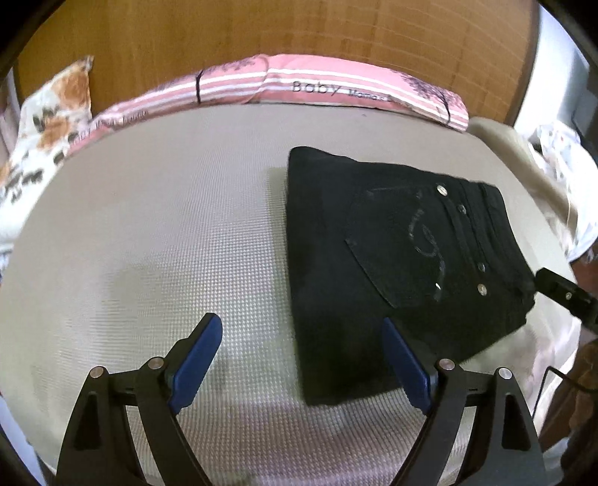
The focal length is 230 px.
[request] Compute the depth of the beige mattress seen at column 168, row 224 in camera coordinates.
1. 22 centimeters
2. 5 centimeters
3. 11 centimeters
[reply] 1
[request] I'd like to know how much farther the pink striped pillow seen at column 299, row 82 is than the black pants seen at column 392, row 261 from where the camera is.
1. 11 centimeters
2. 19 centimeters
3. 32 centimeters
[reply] 2
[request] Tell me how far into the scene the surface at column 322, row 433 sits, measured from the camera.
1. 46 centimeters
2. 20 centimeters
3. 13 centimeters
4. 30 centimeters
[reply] 3
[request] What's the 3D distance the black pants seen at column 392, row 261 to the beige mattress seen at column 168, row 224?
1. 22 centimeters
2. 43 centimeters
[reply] 1
